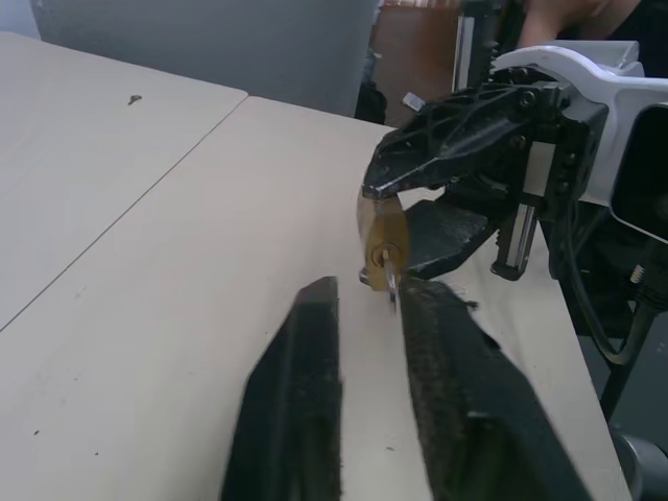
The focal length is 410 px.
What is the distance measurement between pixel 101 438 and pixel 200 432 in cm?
4.7

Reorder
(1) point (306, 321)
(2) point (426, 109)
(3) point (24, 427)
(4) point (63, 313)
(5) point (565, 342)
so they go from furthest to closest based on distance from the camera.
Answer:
(5) point (565, 342), (4) point (63, 313), (3) point (24, 427), (2) point (426, 109), (1) point (306, 321)

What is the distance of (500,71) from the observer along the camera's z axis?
15.1 centimetres

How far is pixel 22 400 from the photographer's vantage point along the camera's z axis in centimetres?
20.6

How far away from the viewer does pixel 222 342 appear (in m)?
0.25

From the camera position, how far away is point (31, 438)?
0.19 m

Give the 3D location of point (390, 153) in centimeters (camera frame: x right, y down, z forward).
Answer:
(1.7, -3.0, 12.4)

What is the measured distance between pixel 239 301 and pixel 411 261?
7.14 inches

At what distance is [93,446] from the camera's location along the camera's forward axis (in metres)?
0.20

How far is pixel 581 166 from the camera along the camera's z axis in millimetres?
139

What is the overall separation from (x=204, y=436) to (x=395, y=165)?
17.2cm

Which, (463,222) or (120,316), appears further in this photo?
(120,316)

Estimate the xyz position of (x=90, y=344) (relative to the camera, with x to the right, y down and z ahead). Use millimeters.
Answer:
(-142, 54, 235)

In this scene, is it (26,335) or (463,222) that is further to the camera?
(26,335)

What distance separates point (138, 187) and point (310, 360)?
346 millimetres

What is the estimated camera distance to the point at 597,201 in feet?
0.53

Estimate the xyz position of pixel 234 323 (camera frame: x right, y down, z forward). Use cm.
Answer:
(-6.5, 4.6, 26.4)

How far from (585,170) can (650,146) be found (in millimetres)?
20

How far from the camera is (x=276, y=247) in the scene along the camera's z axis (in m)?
0.33

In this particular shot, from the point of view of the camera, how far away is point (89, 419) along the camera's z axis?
8.06 inches

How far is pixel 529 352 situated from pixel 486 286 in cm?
6.3

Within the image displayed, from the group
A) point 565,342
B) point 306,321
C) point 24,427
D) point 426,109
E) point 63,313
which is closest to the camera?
point 306,321

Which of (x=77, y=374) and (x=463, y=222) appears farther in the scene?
(x=77, y=374)
